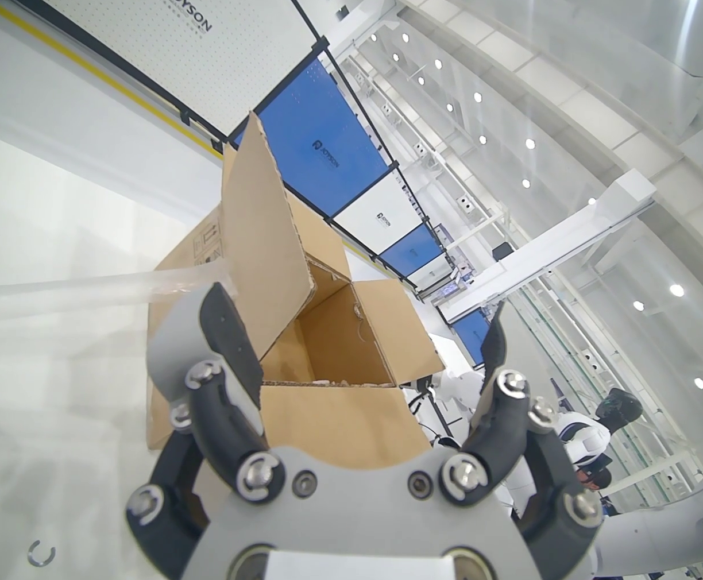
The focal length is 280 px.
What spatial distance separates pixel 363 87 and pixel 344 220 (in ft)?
16.590

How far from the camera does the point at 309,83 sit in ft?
6.812

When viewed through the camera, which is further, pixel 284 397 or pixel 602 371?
pixel 602 371

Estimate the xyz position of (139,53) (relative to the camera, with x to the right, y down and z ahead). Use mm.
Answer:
(-1299, -1444, 1581)

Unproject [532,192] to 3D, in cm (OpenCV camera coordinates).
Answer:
(401.2, -218.4, 585.9)

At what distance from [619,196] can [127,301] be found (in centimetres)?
557.1

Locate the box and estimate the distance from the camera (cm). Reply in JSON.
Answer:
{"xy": [333, 332], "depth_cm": 55.7}

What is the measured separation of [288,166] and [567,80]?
508.6 cm

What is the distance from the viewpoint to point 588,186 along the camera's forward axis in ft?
14.794

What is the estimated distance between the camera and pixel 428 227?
13.340 feet

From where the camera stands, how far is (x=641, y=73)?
3.185 metres

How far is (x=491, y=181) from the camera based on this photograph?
248.05 inches

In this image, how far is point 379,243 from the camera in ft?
13.276

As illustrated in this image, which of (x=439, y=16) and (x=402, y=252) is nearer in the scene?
(x=402, y=252)

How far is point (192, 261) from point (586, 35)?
617.2cm

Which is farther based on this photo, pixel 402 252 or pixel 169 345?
pixel 402 252

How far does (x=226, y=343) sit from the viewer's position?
9.3cm

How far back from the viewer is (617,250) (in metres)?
4.738
